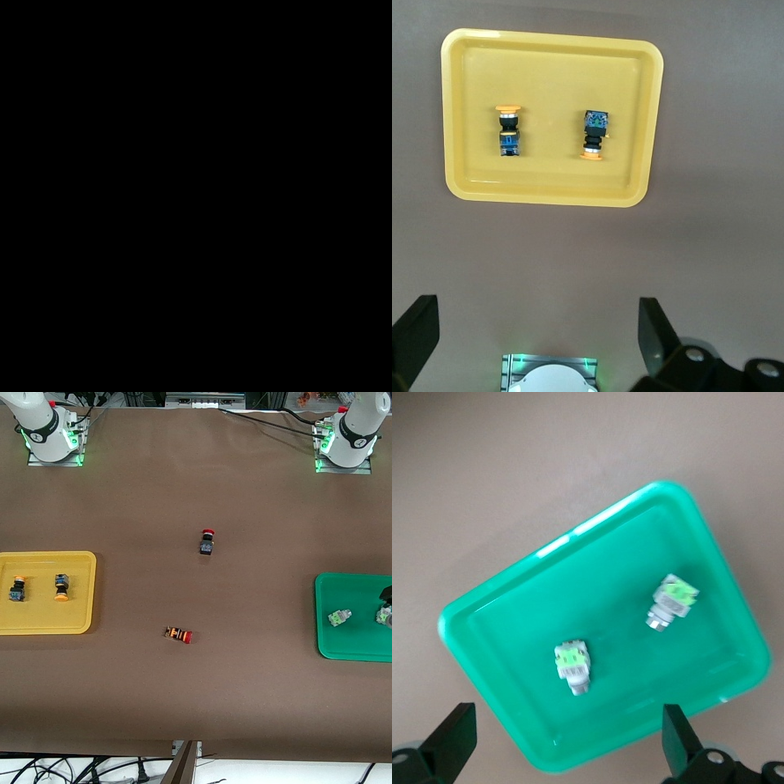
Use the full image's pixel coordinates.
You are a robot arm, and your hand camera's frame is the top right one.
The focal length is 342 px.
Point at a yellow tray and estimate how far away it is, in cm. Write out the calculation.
Position in the image: (546, 192)
Opposite edges: (443, 112), (655, 126)
Apparent span = √((655 - 443)² + (126 - 112)²) = 212 px
Actual span ≈ 33.4 cm
Depth = focal length · actual span / apparent span = 342 · 33.4 / 212 = 53.9 cm
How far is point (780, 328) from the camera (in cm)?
68.9
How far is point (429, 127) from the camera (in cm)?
55.6
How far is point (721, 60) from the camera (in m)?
0.542
